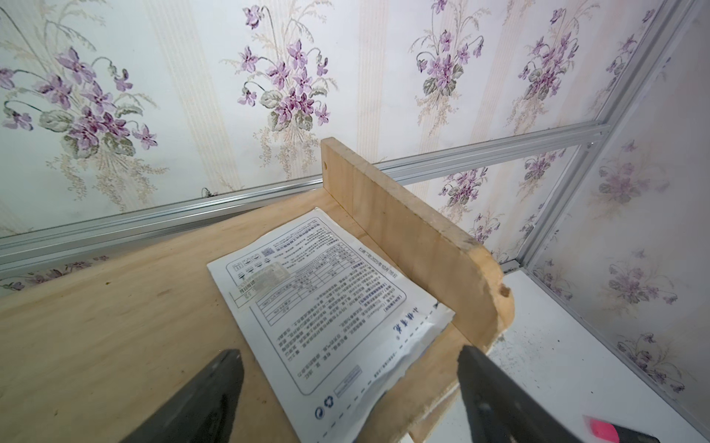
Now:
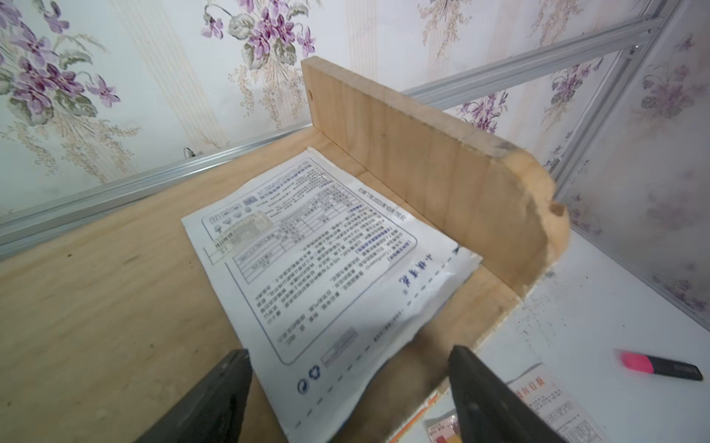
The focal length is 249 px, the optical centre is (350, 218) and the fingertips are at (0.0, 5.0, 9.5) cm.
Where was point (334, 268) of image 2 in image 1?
[342, 315]
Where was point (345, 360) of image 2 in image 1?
[353, 391]
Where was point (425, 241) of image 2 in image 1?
[413, 296]
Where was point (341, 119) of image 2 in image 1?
[349, 191]
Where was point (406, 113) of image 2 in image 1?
[403, 203]
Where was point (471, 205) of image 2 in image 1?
[446, 278]
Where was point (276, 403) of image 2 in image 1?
[297, 426]
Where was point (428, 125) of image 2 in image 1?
[418, 216]
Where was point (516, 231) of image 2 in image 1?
[476, 303]
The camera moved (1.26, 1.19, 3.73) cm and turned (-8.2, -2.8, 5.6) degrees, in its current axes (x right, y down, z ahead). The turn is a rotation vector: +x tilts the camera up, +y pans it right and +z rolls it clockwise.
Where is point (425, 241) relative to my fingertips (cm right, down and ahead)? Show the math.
Match in image 1: (413, 296)
Lens distortion: small, but non-square pixels can throw off triangulation
Depth ≈ 12.8 cm
Right of the camera = (x - centre x) * depth / focal length = (425 - 350) * 12.8 / 249 = 3.9 cm
Down from the camera = (y - centre y) * depth / focal length = (241 - 218) * 12.8 / 249 = 1.2 cm
From the fingertips = (right, down, depth) - fingertips = (3.9, 1.2, 12.8) - (0.0, 5.0, 9.5) = (3.9, -3.8, 3.3) cm
If I closed now, would that point be between the fingertips? no
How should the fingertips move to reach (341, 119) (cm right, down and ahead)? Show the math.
Match in image 1: (349, 191)
Lens distortion: small, but non-square pixels can throw off triangulation
Depth ≈ 17.9 cm
Right of the camera ≈ -0.6 cm
Down from the camera ≈ -6.7 cm
From the fingertips = (right, down, depth) - fingertips = (-0.6, -6.7, 17.9) - (0.0, 5.0, 9.5) = (-0.6, -11.7, 8.4) cm
If I closed now, would that point be between the fingertips? no
